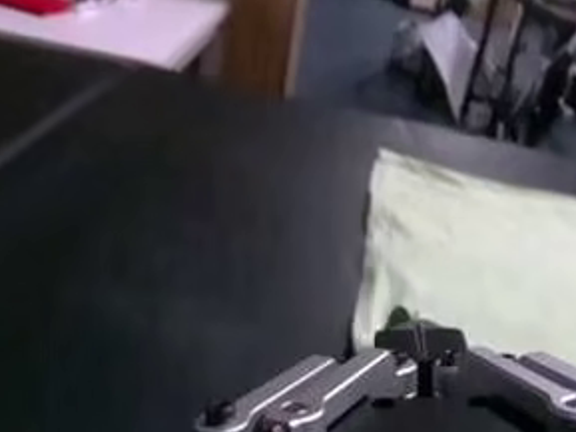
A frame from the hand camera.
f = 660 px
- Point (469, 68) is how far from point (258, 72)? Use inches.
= 99.5
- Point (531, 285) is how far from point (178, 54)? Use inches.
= 23.2
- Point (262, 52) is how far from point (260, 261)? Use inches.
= 34.3
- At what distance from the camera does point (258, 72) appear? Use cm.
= 126.6
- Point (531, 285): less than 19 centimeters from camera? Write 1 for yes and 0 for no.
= 0
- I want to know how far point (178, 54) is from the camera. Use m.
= 0.882
